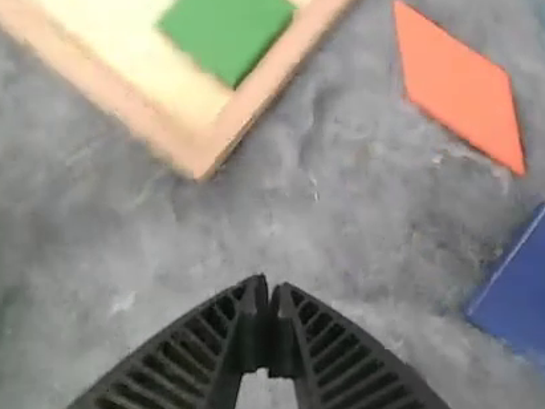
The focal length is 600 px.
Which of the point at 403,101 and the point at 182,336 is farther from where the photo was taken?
the point at 403,101

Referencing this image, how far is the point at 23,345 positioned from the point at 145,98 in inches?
3.81

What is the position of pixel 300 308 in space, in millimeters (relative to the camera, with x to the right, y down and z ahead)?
(5, 20, 118)

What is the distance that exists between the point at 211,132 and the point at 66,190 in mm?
56

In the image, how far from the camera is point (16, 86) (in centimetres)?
22.2

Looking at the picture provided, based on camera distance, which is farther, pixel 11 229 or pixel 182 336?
pixel 11 229

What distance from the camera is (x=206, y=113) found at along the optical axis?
0.213 m

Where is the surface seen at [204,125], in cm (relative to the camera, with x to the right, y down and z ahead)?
(-2.4, -2.8, 21.2)

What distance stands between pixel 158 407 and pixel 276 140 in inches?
5.25

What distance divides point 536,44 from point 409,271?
9.1 cm

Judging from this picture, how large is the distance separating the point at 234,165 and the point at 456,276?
0.284 feet

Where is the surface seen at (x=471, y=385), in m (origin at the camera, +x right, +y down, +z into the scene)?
(0.067, 0.061, 0.202)

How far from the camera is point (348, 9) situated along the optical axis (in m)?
0.213

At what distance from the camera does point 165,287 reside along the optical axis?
213 millimetres

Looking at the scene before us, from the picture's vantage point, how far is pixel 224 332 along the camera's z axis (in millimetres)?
114

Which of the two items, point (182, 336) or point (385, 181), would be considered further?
point (385, 181)

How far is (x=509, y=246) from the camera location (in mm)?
202

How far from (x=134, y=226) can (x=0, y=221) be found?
0.048 metres

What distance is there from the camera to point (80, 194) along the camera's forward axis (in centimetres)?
21.8

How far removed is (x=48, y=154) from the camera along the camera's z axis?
0.219 m

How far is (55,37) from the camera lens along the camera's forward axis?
21.9 cm
